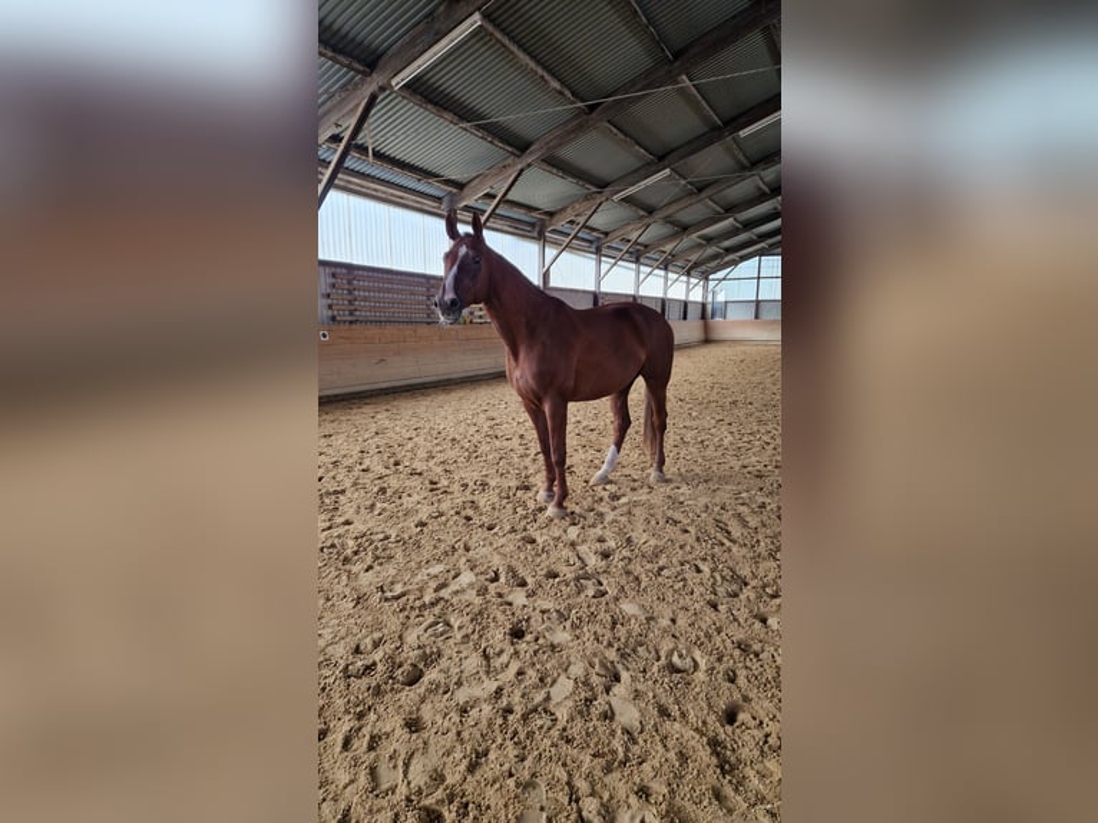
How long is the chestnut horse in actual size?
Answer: 235 centimetres end to end.
